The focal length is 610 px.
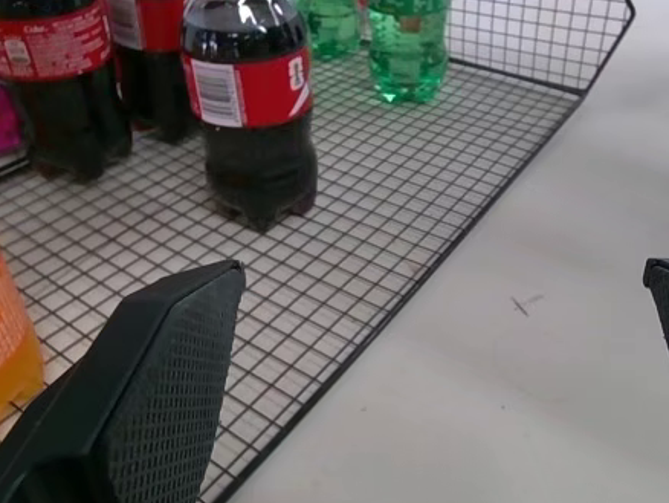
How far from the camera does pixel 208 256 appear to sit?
0.32 meters

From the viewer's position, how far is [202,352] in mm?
87

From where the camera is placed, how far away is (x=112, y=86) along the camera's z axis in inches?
13.69

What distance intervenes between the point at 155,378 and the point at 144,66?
330 millimetres

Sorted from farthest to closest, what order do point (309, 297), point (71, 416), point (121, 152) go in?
point (121, 152) > point (309, 297) > point (71, 416)

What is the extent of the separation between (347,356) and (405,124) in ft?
0.72

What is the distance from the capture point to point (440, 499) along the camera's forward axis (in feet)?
0.69

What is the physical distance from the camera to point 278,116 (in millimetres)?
289

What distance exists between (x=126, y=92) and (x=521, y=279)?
0.27 meters

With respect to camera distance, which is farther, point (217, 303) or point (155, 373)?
point (217, 303)

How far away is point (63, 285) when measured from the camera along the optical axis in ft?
1.01

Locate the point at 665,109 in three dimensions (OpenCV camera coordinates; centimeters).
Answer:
(25.1, -10.8, 43.0)

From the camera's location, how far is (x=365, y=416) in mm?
238

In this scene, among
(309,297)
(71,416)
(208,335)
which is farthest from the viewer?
(309,297)

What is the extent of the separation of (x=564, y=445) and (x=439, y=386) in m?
0.05

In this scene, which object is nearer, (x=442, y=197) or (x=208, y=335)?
(x=208, y=335)

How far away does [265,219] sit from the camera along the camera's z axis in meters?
0.33

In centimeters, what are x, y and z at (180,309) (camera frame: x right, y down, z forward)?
(-2.0, 0.7, 8.1)

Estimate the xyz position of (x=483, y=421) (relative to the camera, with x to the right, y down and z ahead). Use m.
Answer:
(0.058, 0.066, 0.233)

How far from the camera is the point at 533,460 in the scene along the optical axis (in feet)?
0.72

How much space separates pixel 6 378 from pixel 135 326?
185 mm

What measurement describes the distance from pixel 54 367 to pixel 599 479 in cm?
22.2

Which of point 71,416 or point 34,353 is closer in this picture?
point 71,416
